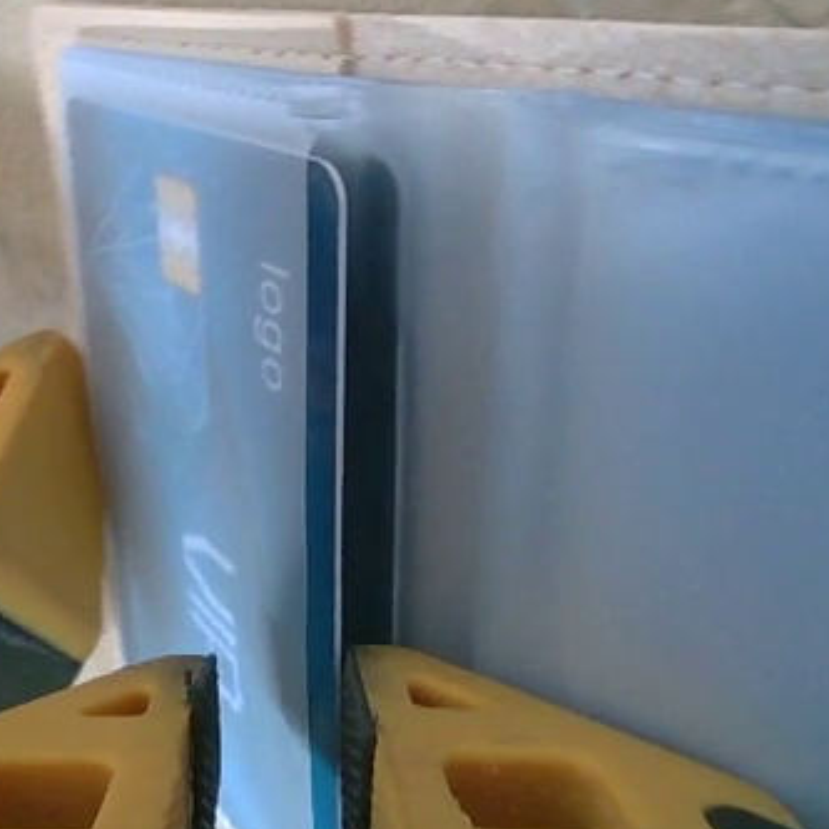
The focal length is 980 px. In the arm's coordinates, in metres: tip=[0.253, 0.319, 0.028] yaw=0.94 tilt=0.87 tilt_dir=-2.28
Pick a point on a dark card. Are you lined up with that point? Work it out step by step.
Dark card: pixel (372, 397)
Going straight down, the gripper lands at: (330, 665)
Error right in the picture ~ 0.000 m
Error up in the picture ~ 0.029 m
Picture right, in the arm's axes = (cos(yaw), sin(yaw)) = (cos(0.94), sin(0.94)) = (0.590, 0.808)
Picture up, in the arm's axes = (-sin(yaw), cos(yaw)) = (-0.808, 0.590)
Move = error right * picture right + error up * picture up = 0.000 * (0.590, 0.808) + 0.029 * (-0.808, 0.590) = (-0.023, 0.017) m
Goal = tip + move = (0.253, 0.319) + (-0.023, 0.017) = (0.230, 0.336) m
Distance to move = sqrt((-0.023)**2 + 0.017**2) = 0.029 m
Lined up (within 0.02 m)? 0.029 >= 0.02, so no
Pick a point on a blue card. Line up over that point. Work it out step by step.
Blue card: pixel (220, 471)
Going straight down, the gripper lands at: (330, 665)
Error right in the picture ~ -0.020 m
Error up in the picture ~ 0.012 m
Picture right, in the arm's axes = (cos(yaw), sin(yaw)) = (cos(0.94), sin(0.94)) = (0.590, 0.808)
Picture up, in the arm's axes = (-sin(yaw), cos(yaw)) = (-0.808, 0.590)
Move = error right * picture right + error up * picture up = -0.020 * (0.590, 0.808) + 0.012 * (-0.808, 0.590) = (-0.021, -0.009) m
Goal = tip + move = (0.253, 0.319) + (-0.021, -0.009) = (0.232, 0.310) m
Distance to move = sqrt((-0.021)**2 + (-0.009)**2) = 0.023 m
Lined up to begin with (within 0.02 m)? 0.023 >= 0.02, so no
